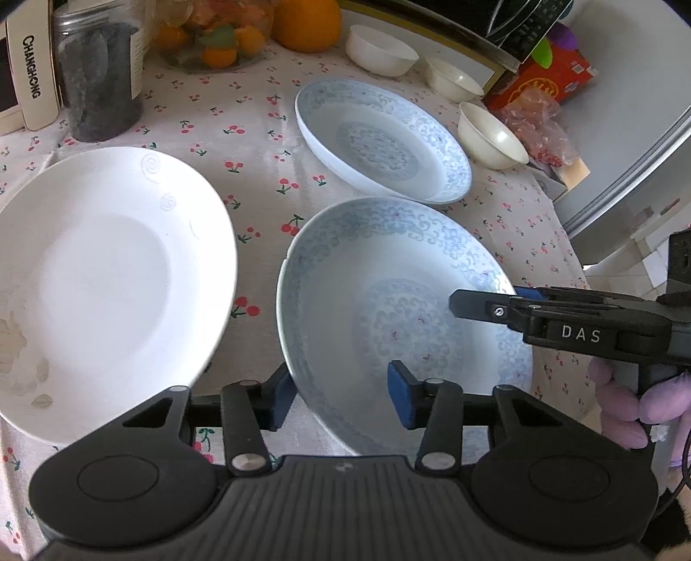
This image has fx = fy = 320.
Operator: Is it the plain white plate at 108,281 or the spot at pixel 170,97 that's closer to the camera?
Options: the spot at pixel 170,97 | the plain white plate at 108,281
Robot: the plain white plate at 108,281
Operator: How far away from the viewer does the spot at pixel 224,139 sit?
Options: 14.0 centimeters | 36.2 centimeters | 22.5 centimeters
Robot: 22.5 centimeters
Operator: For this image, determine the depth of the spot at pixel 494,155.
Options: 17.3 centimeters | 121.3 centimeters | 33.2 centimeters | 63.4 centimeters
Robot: 33.2 centimeters
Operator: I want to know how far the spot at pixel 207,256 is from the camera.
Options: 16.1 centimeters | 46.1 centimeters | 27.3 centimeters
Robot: 16.1 centimeters
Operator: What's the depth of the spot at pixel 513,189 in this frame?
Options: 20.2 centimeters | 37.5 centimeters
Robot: 37.5 centimeters
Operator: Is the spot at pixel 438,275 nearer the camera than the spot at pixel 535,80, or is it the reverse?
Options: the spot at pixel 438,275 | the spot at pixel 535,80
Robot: the spot at pixel 438,275
